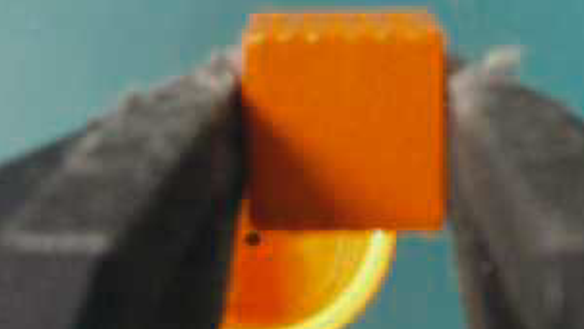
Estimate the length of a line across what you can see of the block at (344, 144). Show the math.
Real size ≈ 2.4 cm
Edges: (344, 12), (344, 229)
Size in the image = 229 − 12 = 217 px
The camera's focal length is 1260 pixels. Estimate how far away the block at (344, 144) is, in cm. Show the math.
Distance from the camera = focal length × real size / size in the image = 1260 × 2.4 / 217 = 13.9 cm
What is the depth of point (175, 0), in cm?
32.2
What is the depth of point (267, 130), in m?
0.139
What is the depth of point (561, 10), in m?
0.331
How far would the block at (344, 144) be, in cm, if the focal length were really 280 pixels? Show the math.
Distance from the camera = focal length × real size / size in the image = 280 × 2.4 / 217 = 3.1 cm
